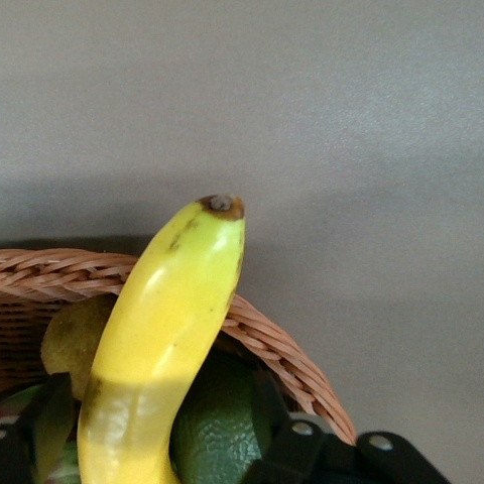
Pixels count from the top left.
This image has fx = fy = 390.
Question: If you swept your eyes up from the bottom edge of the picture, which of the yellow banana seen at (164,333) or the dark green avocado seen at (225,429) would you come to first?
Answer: The dark green avocado.

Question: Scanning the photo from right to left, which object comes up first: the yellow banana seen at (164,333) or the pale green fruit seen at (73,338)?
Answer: The yellow banana.

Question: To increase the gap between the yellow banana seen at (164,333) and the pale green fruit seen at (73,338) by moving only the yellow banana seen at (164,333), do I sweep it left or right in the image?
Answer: Right.

